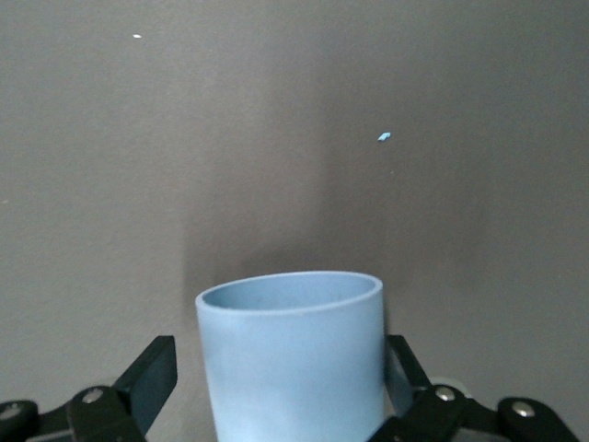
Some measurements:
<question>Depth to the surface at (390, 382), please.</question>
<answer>Around 13.9 centimeters.</answer>
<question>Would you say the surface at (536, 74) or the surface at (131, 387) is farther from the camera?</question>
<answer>The surface at (536, 74).</answer>
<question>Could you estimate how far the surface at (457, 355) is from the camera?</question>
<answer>Around 19.3 centimeters.</answer>
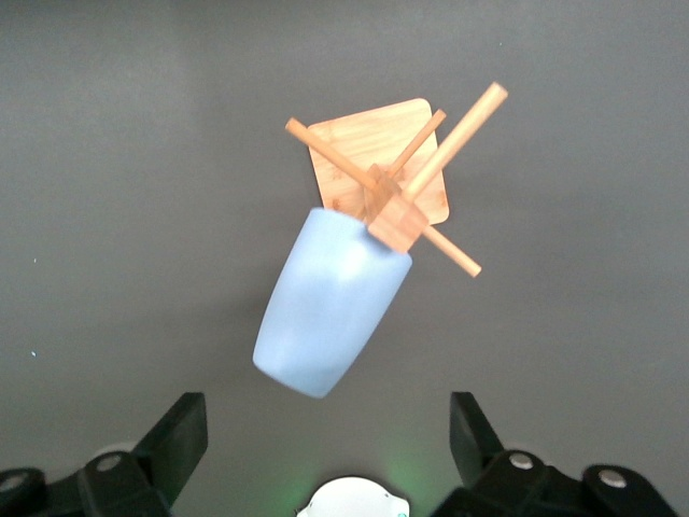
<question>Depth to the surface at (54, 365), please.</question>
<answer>Around 63.7 centimeters.</answer>
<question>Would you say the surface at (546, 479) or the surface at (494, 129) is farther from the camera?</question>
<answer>The surface at (494, 129).</answer>
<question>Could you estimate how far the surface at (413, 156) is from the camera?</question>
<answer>Around 54.2 centimeters.</answer>
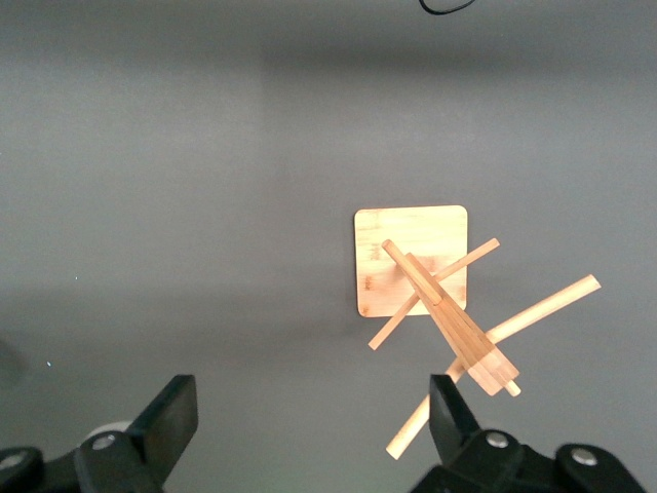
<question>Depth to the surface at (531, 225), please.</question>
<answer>Around 58.6 centimeters.</answer>
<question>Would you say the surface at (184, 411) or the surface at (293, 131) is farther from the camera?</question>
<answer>The surface at (293, 131).</answer>
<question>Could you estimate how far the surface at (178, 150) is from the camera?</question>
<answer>Around 57.3 centimeters.</answer>
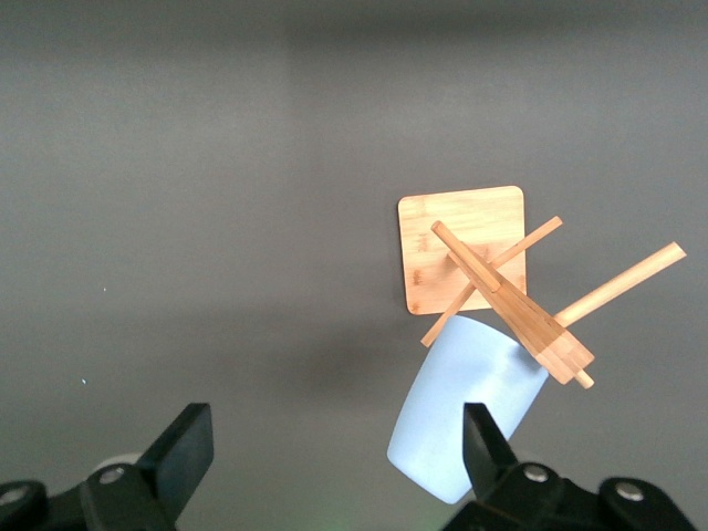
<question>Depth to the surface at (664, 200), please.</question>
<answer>Around 56.0 centimeters.</answer>
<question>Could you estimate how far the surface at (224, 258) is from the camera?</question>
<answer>Around 59.6 centimeters.</answer>
